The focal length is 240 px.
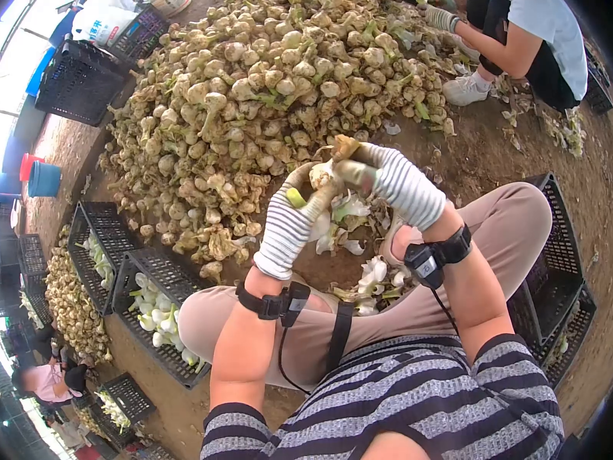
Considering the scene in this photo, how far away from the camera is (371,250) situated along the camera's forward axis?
0.693 metres

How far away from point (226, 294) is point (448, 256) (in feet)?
1.143

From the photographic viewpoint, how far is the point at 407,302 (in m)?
0.419

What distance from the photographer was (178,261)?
0.782 meters

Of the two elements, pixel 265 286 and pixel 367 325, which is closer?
pixel 265 286

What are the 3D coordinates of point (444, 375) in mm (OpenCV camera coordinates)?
(154, 157, 186)

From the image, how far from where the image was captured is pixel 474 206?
0.366 meters

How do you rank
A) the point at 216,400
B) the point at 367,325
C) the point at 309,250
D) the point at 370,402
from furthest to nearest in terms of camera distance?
the point at 309,250
the point at 367,325
the point at 216,400
the point at 370,402

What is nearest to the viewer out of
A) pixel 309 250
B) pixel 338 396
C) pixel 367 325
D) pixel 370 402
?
pixel 370 402

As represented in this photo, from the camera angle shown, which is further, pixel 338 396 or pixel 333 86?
pixel 333 86

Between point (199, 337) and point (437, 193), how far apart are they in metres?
0.410

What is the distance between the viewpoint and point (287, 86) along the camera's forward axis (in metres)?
0.475

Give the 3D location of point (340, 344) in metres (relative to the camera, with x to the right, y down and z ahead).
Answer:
(0.063, 0.206, 0.386)

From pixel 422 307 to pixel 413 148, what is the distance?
19.40 inches

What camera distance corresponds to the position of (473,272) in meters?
0.238

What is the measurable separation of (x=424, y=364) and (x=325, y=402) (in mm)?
126

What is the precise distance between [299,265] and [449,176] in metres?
0.575

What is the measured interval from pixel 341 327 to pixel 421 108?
650 mm

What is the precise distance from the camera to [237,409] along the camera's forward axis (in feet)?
0.747

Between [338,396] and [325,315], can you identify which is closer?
[338,396]

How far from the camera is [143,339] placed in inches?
24.30

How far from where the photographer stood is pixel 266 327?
1.014 feet

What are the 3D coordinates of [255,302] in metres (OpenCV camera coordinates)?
(-0.068, 0.097, 0.298)
